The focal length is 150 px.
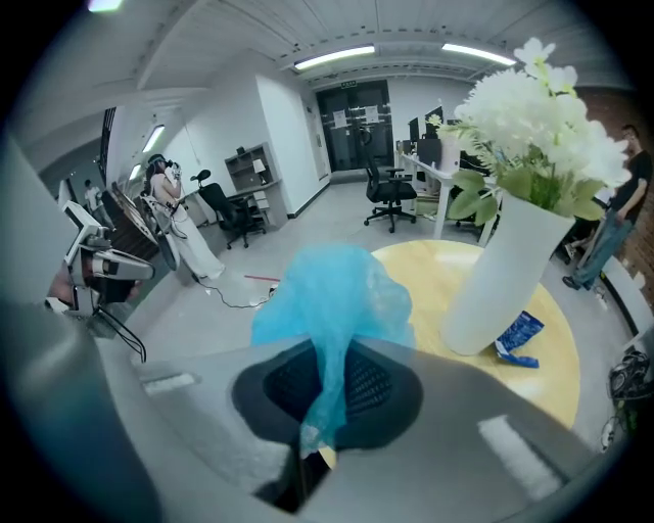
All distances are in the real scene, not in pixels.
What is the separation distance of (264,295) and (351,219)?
157.4cm

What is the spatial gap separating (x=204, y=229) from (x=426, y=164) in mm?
3770

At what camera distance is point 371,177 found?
1.69 meters

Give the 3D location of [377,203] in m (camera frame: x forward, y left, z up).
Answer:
(2.516, -0.795, 0.907)

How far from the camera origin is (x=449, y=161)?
2.878 ft

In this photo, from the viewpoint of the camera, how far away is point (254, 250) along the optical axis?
201.6 cm

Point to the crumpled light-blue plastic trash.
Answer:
[332,296]

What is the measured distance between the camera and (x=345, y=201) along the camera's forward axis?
2.86 metres

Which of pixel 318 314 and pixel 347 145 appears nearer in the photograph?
pixel 318 314

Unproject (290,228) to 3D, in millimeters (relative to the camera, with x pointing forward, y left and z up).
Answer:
(2361, 637, 445)

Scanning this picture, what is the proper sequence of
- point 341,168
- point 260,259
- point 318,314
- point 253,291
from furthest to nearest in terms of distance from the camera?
point 341,168, point 260,259, point 253,291, point 318,314

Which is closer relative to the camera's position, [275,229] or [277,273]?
[277,273]

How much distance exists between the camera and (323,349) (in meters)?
0.09

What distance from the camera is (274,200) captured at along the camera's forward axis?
7.351 ft

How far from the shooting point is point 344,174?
426.5cm

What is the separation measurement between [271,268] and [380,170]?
4013 millimetres

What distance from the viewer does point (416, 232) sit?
1.69 metres

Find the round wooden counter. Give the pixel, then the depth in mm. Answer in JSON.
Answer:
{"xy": [428, 286], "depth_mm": 304}

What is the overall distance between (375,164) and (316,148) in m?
2.67
